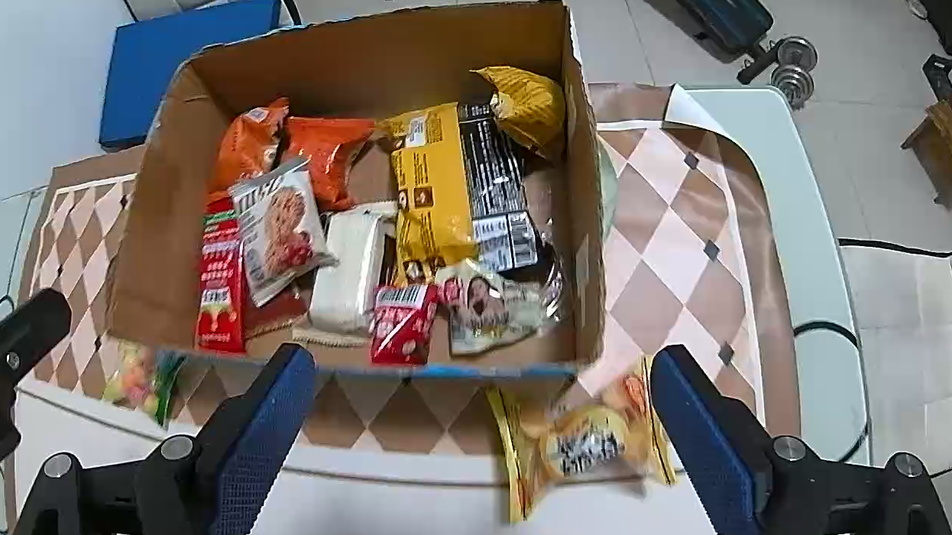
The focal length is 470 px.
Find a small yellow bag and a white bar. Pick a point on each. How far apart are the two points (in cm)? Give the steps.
Small yellow bag: at (523, 100), depth ≈ 33.9 cm
White bar: at (351, 268), depth ≈ 33.4 cm
Gap across the image ≈ 17.6 cm
Depth gap = 33.9 - 33.4 = 0.5 cm
Straight-line distance = sqrt(gap across the image^2 + depth gap^2) = sqrt(17.6^2 + 0.5^2) = 17.6 cm
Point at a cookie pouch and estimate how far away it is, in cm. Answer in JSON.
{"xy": [279, 230], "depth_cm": 32.6}
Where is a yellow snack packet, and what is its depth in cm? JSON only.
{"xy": [581, 440], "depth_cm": 24.8}
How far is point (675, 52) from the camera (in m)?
1.341
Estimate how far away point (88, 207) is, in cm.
44.1
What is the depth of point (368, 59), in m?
0.365
